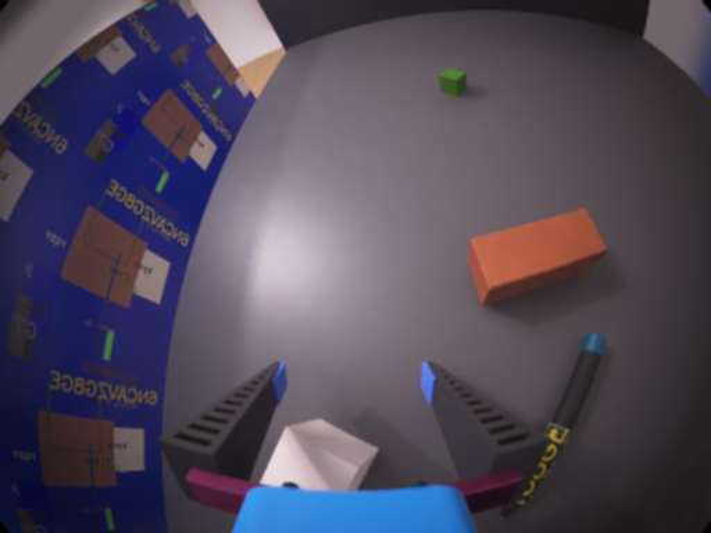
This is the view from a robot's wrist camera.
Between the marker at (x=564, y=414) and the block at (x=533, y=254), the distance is 99 millimetres.
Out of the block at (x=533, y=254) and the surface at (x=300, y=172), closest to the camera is the block at (x=533, y=254).
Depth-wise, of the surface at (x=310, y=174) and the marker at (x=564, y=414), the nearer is the marker at (x=564, y=414).
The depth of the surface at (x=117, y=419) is 252 millimetres.
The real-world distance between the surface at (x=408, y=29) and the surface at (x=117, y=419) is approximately 854 millimetres.
